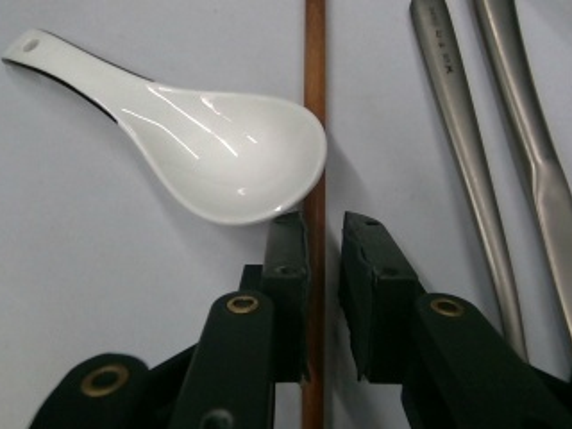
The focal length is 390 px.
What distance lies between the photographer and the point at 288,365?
7.0 cm

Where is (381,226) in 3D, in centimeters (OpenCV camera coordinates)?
(2.2, 0.3, 8.8)

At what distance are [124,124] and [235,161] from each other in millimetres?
39

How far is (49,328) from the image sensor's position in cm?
11.2

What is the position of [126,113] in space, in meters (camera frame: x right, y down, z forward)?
(-0.050, -0.032, 0.122)

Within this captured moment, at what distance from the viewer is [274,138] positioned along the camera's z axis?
0.362 feet

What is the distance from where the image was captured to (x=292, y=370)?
2.76 inches

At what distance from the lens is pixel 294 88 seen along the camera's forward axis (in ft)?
0.436

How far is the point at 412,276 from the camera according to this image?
0.226 ft

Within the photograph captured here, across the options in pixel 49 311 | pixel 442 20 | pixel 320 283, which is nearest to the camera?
pixel 320 283

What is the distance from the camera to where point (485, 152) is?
117 millimetres

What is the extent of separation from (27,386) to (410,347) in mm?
104

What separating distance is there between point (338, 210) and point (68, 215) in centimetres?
8.6

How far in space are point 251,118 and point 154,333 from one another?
68 mm

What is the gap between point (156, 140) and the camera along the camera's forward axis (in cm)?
12.0

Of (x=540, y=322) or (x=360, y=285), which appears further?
(x=540, y=322)

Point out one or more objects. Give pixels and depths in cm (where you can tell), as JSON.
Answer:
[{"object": "metal knife", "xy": [558, 195], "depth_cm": 10.9}, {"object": "white ceramic spoon", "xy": [218, 152], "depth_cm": 11.5}, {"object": "brown chopstick", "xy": [315, 108]}]
